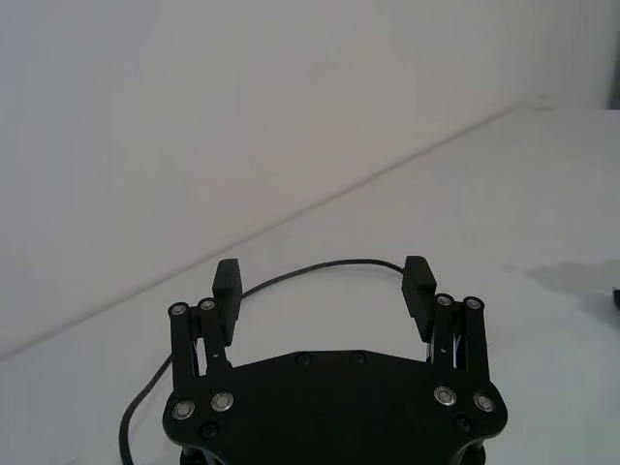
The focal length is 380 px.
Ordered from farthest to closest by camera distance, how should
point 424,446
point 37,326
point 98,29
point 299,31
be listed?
point 299,31
point 37,326
point 98,29
point 424,446

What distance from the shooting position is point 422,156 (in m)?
0.60

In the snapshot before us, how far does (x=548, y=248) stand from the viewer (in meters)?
0.35

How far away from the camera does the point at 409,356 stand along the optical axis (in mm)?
278

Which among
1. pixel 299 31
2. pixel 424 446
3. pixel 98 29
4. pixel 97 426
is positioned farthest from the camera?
pixel 299 31

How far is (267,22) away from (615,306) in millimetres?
428

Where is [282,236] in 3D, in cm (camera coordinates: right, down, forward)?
(-3.4, 0.3, 48.0)

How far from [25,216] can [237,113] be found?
0.24 m

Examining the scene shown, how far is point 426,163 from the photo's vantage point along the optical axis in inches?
22.72

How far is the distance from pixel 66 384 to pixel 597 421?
40.8cm

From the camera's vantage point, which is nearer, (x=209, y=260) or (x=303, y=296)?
(x=303, y=296)

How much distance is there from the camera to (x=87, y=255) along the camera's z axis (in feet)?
1.29

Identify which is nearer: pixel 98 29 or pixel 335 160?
pixel 98 29

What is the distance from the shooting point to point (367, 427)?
94mm

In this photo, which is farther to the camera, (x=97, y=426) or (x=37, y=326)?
(x=37, y=326)

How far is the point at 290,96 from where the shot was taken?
1.542 feet

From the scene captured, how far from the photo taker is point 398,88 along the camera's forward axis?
568 millimetres

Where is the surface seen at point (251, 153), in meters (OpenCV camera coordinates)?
(-0.070, -0.098, 0.464)

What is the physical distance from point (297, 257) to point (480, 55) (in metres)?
0.49

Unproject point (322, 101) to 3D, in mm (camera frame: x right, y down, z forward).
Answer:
(17, -174, 499)

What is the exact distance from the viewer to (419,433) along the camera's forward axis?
3.61 inches

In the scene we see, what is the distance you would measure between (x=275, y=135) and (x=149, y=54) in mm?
164

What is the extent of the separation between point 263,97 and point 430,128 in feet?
1.03
